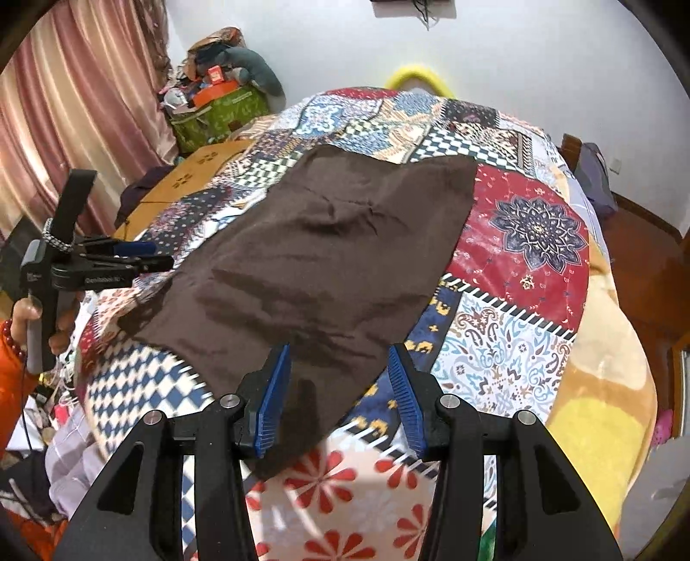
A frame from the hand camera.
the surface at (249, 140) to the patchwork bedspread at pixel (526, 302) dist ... 0.926 m
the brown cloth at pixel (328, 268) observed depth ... 0.238 m
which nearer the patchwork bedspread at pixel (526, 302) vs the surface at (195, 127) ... the patchwork bedspread at pixel (526, 302)
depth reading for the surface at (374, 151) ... 0.383 m
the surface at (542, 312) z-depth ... 0.187 m
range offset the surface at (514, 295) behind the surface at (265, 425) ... 0.135 m
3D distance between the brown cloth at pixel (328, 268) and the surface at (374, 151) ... 0.256 m
